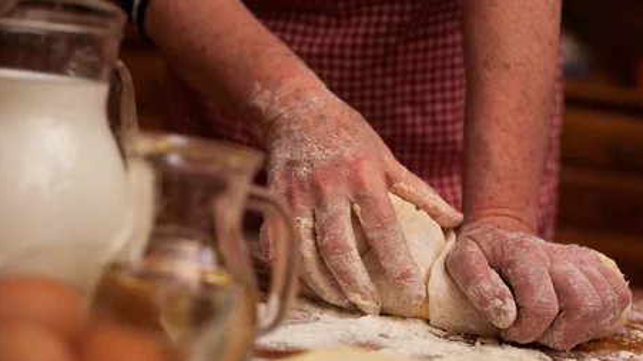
Judging by eye, the dough at <435, 277> is 102.5 cm from the camera.
Straight-line distance, the dough at <435, 277> to the glass pitcher with oil at <203, 241>: 31.4 cm.
